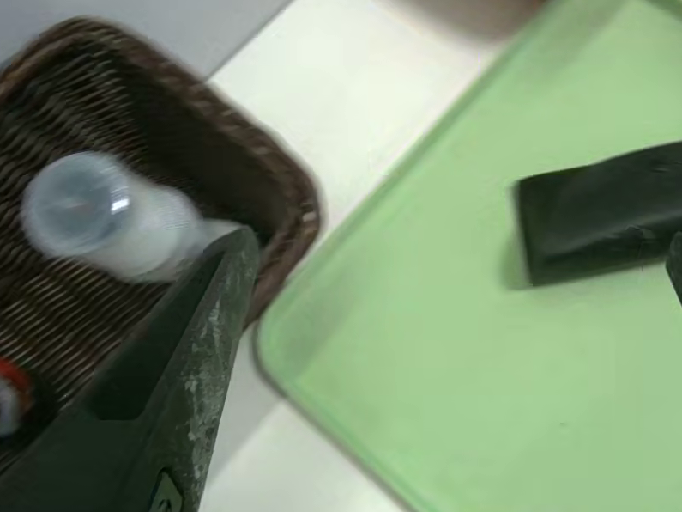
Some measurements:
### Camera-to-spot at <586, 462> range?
29.2 cm

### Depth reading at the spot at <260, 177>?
30.0 cm

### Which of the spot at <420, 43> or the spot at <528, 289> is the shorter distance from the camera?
the spot at <528, 289>

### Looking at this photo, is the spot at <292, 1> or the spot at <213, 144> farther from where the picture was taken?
the spot at <292, 1>

